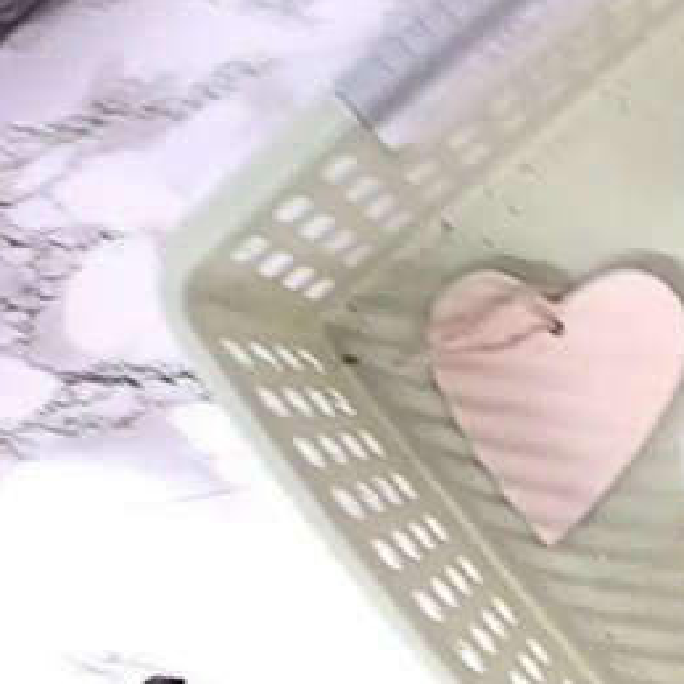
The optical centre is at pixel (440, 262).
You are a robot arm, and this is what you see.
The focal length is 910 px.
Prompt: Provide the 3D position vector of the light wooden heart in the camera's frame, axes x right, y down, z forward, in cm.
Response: 3.4, 3.6, 25.5

